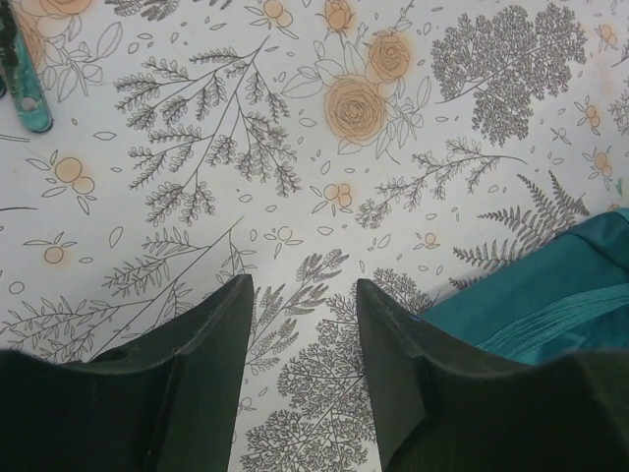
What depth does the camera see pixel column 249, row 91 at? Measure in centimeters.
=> The depth is 21.1cm.
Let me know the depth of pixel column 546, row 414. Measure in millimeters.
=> The depth is 38mm.
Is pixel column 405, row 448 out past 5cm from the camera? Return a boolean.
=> True
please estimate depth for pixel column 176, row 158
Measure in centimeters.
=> Pixel column 176, row 158 sits about 20.2cm away.
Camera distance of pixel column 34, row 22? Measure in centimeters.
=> That's 18.3cm.
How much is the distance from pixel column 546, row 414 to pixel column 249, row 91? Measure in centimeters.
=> The distance is about 20.7cm.
